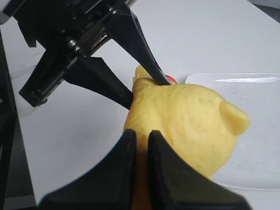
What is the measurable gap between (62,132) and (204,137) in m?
0.309

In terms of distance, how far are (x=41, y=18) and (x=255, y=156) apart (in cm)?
38.3

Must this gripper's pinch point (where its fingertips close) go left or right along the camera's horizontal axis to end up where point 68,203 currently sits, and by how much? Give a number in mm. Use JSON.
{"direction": "left", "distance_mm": 18}

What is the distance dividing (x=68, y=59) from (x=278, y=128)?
1.320 ft

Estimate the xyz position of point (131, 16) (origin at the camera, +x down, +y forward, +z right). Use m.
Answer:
(-0.061, 0.168, -0.006)

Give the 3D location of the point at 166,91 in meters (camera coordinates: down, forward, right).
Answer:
(-0.004, 0.161, 0.020)

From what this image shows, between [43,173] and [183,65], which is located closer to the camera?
[43,173]

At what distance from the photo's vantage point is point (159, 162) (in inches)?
3.20

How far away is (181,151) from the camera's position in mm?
138

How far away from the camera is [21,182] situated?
1.129 feet

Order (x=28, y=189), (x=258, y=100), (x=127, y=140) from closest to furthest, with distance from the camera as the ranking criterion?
(x=127, y=140)
(x=28, y=189)
(x=258, y=100)

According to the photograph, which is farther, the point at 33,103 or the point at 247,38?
the point at 247,38

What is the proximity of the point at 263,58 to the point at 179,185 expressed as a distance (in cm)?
53.6

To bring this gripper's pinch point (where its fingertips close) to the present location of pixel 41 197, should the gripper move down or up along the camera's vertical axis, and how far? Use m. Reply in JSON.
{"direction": "down", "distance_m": 0.118}

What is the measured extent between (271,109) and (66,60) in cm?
41.2

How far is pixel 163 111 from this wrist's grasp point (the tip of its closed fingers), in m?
0.038

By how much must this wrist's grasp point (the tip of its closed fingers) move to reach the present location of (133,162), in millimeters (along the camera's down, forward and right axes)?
(-9, -40, -4)

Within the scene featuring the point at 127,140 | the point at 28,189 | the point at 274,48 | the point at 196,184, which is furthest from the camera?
the point at 274,48

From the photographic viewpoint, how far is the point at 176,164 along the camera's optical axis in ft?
0.262

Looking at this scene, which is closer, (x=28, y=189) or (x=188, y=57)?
(x=28, y=189)

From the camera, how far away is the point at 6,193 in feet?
1.100

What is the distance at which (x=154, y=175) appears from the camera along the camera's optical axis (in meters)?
0.071

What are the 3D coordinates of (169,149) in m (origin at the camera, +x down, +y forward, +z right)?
(0.023, 0.093, 0.013)

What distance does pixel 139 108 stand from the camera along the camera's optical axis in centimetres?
15.0

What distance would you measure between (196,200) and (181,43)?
0.510m

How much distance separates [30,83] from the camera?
18.0 cm

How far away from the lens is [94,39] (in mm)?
177
